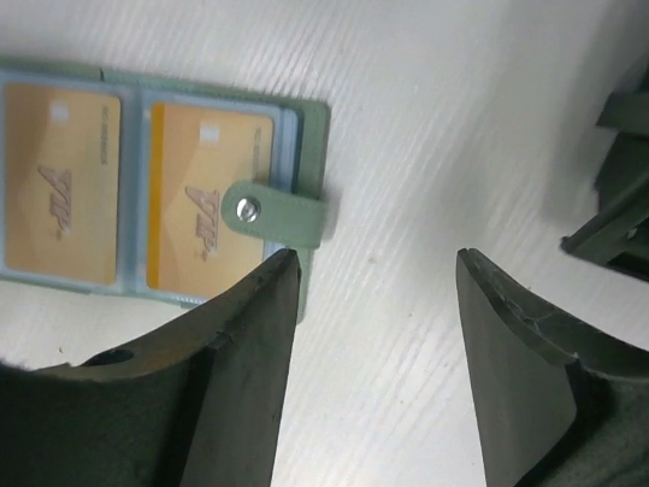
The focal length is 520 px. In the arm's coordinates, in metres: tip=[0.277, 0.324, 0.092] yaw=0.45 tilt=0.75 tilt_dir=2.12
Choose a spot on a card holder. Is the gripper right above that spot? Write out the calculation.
Card holder: at (205, 144)
Where the gripper would land: (394, 211)
Gap right in the picture ~ -0.080 m
Gap up in the picture ~ 0.030 m
Picture right, in the arm's axes = (cos(yaw), sin(yaw)) = (cos(0.45), sin(0.45)) = (0.900, 0.435)
Picture up, in the arm's axes = (-sin(yaw), cos(yaw)) = (-0.435, 0.900)
Move = gap right * picture right + gap up * picture up = -0.080 * (0.900, 0.435) + 0.030 * (-0.435, 0.900) = (-0.085, -0.008) m
New position = tip + move = (0.277, 0.324) + (-0.085, -0.008) = (0.192, 0.316) m
Distance to move = sqrt((-0.085)**2 + (-0.008)**2) = 0.085 m
Lined up (within 0.02 m)? 0.085 >= 0.02, so no
